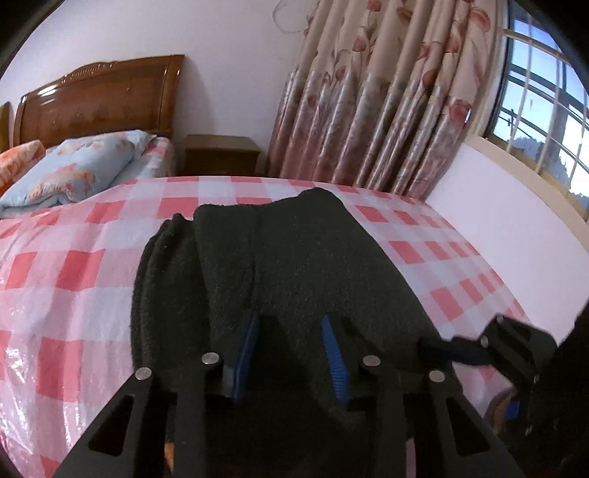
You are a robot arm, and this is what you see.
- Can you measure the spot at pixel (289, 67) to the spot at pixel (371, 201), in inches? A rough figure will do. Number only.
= 60
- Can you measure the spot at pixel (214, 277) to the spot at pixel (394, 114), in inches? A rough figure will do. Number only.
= 32
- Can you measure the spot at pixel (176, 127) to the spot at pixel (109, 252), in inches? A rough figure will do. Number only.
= 63
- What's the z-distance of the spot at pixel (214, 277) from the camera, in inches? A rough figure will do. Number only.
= 6
